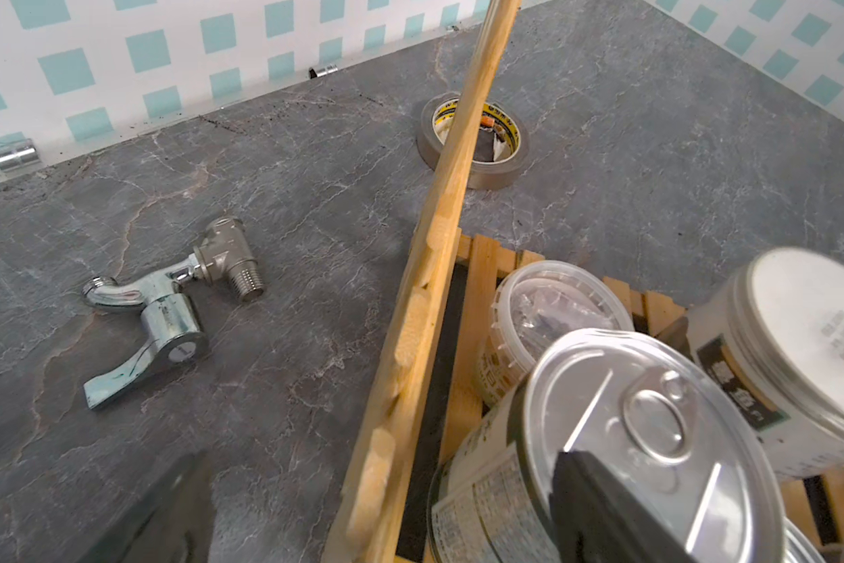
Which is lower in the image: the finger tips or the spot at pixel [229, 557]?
The spot at pixel [229, 557]

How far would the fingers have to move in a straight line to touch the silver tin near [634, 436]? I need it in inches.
About 3.4 in

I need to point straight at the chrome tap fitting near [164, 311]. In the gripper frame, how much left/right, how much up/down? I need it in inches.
4.6 in to the left, then 2.6 in down

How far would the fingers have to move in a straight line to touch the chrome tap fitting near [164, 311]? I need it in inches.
About 7.7 in

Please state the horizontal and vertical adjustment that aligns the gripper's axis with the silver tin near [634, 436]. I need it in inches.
3.0 in to the right, then 1.0 in down

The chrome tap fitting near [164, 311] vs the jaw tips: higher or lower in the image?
Higher

